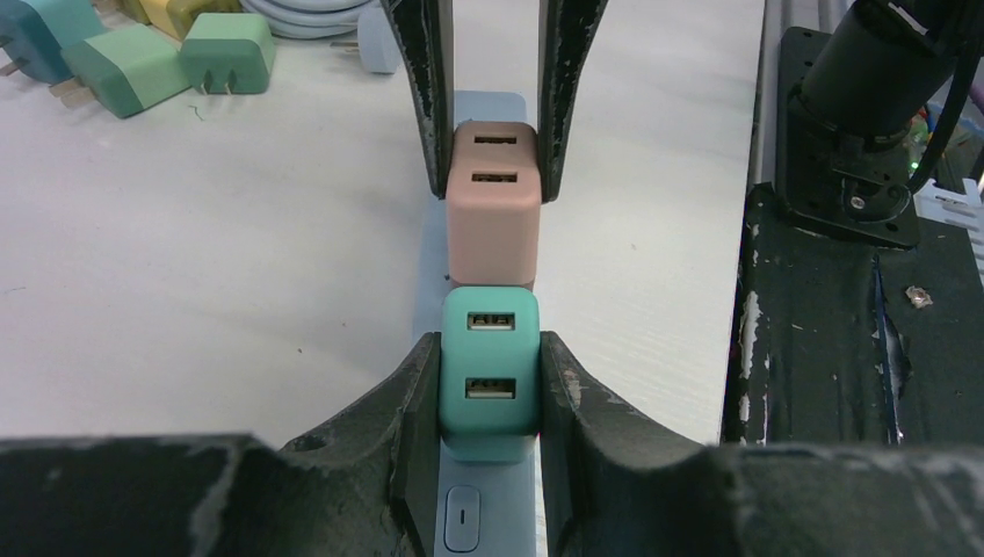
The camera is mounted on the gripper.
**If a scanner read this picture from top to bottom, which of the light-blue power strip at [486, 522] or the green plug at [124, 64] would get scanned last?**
the light-blue power strip

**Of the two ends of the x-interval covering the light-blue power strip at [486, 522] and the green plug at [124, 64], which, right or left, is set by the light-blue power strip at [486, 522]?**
right

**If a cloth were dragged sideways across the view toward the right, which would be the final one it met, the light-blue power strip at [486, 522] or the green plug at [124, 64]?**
the light-blue power strip

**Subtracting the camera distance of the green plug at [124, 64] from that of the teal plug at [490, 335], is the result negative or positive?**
negative

